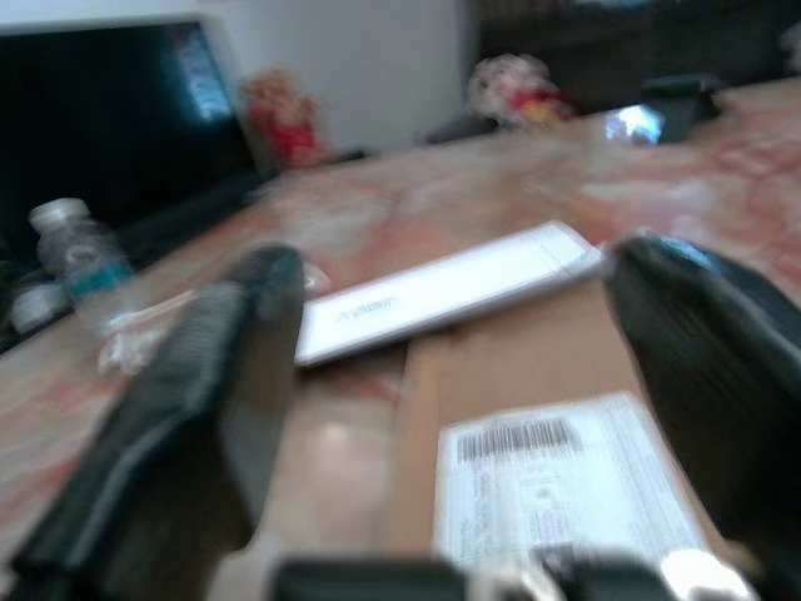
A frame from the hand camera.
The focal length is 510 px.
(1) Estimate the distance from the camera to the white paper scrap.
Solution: 19.8 cm
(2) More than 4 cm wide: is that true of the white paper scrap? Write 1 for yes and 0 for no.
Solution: 1
